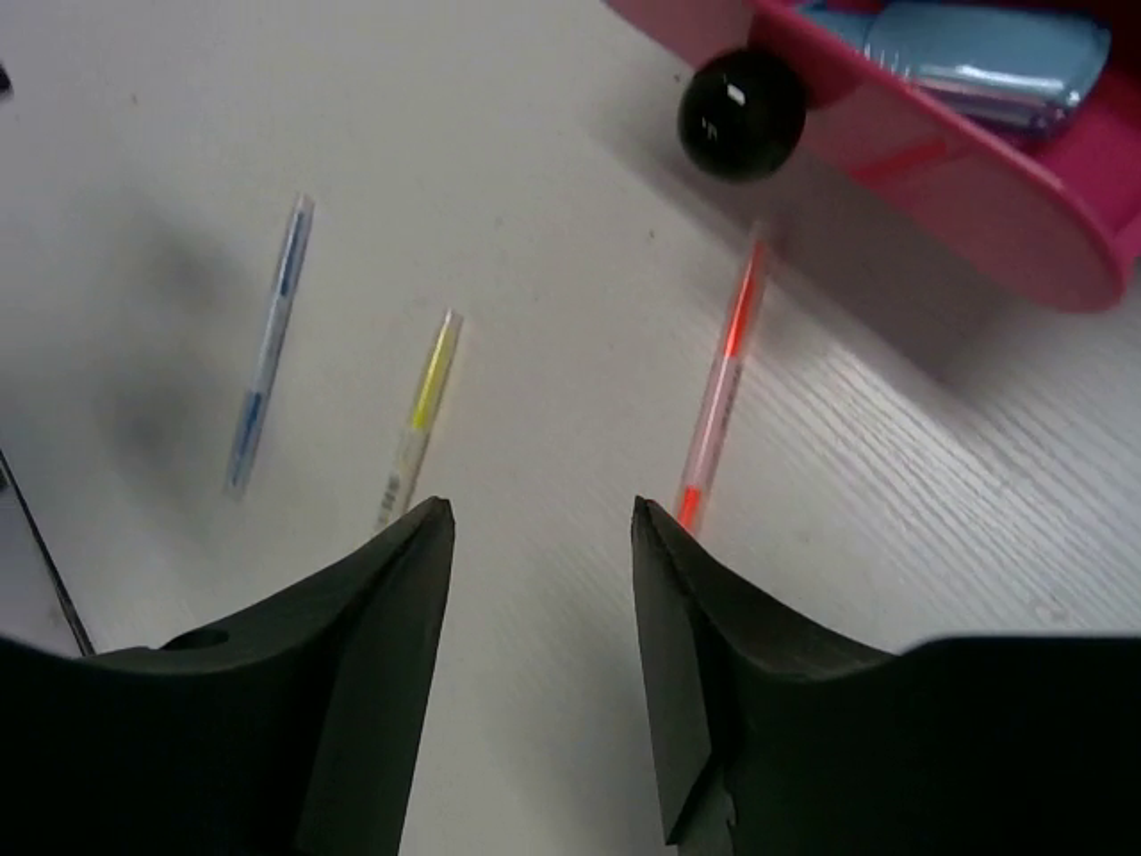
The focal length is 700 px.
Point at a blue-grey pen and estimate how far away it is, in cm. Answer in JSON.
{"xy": [255, 402], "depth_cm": 34.2}
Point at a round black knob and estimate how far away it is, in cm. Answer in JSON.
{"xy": [742, 106], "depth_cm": 15.9}
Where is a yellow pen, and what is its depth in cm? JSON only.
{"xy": [414, 441], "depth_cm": 29.8}
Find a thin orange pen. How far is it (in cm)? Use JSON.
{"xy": [706, 444], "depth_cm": 25.1}
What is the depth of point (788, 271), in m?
0.253
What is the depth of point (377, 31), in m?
0.352
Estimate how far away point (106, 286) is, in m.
0.405
